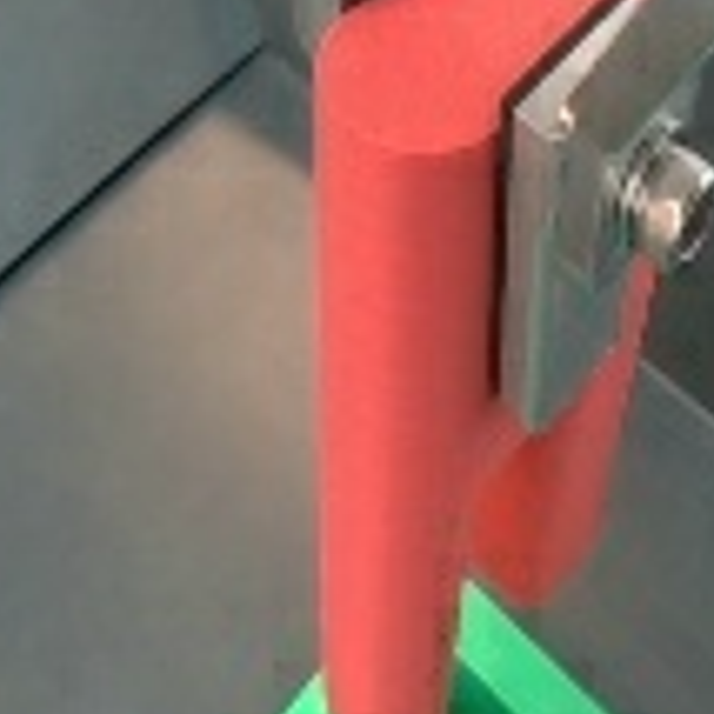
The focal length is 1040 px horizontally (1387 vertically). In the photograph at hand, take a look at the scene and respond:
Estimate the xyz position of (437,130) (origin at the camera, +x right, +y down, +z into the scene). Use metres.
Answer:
(0.009, -0.018, 0.114)

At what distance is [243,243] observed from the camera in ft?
1.746

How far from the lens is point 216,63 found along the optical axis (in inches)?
23.29

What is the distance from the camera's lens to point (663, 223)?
0.109 metres

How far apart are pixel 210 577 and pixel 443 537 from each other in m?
0.307

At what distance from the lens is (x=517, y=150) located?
0.373 feet

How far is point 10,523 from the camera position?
45.9 centimetres

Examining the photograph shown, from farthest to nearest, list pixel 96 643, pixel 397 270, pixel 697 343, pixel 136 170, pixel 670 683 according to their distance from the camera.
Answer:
pixel 136 170 > pixel 697 343 > pixel 96 643 > pixel 670 683 > pixel 397 270

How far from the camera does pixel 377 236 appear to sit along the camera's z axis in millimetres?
118

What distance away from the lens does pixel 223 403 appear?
48.3cm

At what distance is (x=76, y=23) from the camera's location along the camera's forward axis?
0.536m

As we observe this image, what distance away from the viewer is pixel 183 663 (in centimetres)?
41.9

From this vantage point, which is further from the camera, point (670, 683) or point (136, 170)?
point (136, 170)

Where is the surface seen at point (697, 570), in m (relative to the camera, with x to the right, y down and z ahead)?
(0.143, 0.067, 0.425)

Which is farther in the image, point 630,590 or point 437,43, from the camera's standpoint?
point 630,590

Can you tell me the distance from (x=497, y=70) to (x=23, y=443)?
40.1 centimetres

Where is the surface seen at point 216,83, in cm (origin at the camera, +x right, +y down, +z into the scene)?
(-7.7, -11.2, 59.4)

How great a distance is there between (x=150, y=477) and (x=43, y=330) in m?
0.090

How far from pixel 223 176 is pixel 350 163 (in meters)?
0.449

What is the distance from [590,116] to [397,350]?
3.2 cm

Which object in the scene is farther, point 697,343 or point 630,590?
point 697,343

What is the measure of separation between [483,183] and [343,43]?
0.022 m

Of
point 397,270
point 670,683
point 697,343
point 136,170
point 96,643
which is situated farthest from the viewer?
point 136,170
